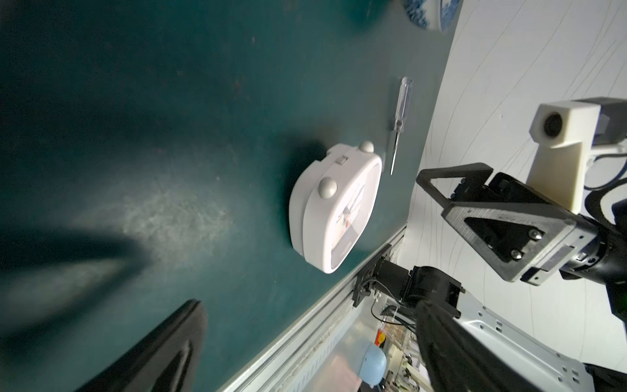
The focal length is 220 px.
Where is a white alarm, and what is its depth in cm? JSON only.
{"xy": [334, 192], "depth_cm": 14.7}
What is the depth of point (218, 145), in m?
0.113
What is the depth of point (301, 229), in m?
0.162
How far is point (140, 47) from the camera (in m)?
0.079
